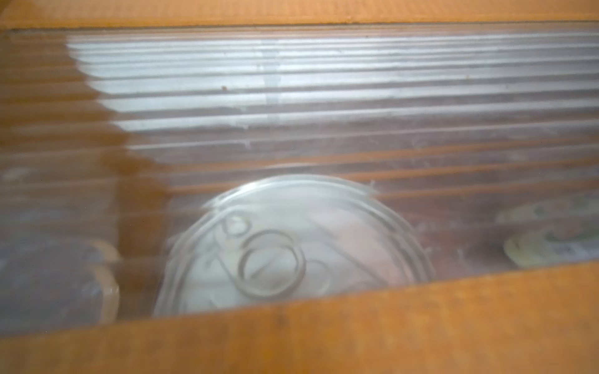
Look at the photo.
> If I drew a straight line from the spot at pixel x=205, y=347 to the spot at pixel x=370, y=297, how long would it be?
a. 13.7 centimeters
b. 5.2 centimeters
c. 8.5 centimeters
b.
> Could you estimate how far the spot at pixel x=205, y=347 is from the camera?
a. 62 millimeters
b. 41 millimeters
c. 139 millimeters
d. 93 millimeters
a.
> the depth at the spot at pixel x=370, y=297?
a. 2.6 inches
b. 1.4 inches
a.
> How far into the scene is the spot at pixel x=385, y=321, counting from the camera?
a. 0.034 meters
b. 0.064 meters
b.
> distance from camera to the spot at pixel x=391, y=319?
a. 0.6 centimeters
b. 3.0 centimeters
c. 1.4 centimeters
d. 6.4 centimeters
d.
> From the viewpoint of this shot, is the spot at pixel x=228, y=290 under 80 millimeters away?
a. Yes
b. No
b.
